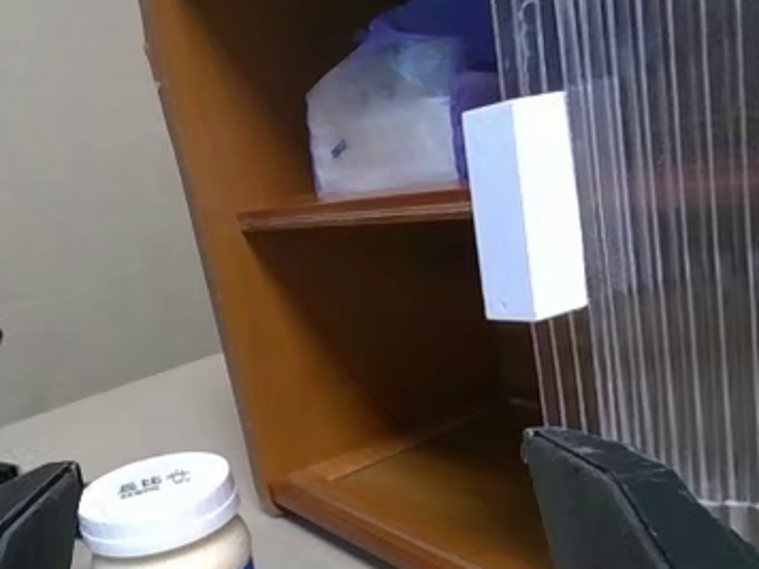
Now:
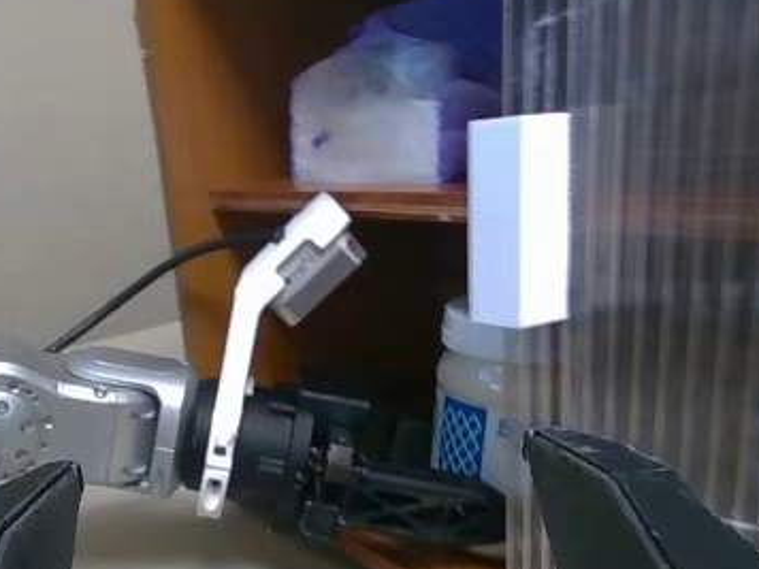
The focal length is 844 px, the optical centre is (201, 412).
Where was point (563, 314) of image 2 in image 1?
[584, 301]
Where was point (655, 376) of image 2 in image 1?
[687, 358]
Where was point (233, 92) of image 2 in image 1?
[251, 112]
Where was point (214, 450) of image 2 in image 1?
moved
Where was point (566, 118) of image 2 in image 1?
[561, 97]
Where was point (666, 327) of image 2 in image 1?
[692, 305]
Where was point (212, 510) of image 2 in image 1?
moved
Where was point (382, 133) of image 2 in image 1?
[396, 135]
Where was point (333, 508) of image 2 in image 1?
moved
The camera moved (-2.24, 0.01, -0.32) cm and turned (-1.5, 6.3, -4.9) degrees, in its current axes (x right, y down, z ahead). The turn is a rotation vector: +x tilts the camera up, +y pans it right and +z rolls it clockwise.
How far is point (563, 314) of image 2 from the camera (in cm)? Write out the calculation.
Same point in image 1: (584, 301)
Lens distortion: small
Corrected for the turn = (584, 301) rotated by (1.5, -6.3, 4.9) degrees = (487, 312)
Shift in x = 487 − 563 = -76 px
Pixels from centre = 487 − 201 = 286 px
Depth = (focal length × move right − pixels from centre × move ahead) ÷ shift = (844 × (-2.24) − 286 × (-0.32)) ÷ (-76) = (-1890.56 − (-91.52)) ÷ (-76) = -1799.04 ÷ (-76) = 23.7 cm
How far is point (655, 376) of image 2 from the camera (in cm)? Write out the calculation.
Same point in image 1: (687, 358)
Lens distortion: small
Corrected for the turn = (687, 358) rotated by (1.5, -6.3, 4.9) degrees = (575, 375)
Shift in x = 575 − 655 = -80 px
Pixels from centre = 575 − 201 = 374 px
Depth = (focal length × move right − pixels from centre × move ahead) ÷ shift = (844 × (-2.24) − 374 × (-0.32)) ÷ (-80) = (-1890.56 − (-119.68)) ÷ (-80) = -1770.88 ÷ (-80) = 22.1 cm
